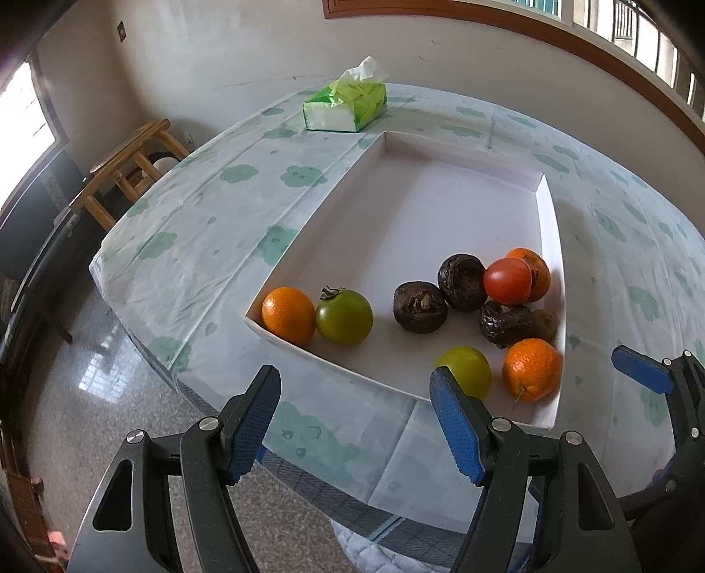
please estimate depth for pixel column 491, row 341
(in cm) Answer in JSON.
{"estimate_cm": 15.9}

From the camera, how far is pixel column 240, row 301 in cm? Answer in JSON.
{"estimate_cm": 21.2}

Depth-wise, pixel column 351, row 240 or pixel column 398, row 305: which comes first? Answer in JSON.
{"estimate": "pixel column 398, row 305"}

Of pixel column 256, row 102 and pixel column 418, row 184, which is a longer way from the camera? Answer in JSON.
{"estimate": "pixel column 256, row 102"}

From this vantage point, how far off is pixel column 557, row 280 in cm? Answer in JSON.
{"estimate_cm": 17.1}

Not the pixel distance, the real one: how far is pixel column 557, row 280 from pixel column 398, row 305 in cm? Answer in JSON.
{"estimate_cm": 13.5}

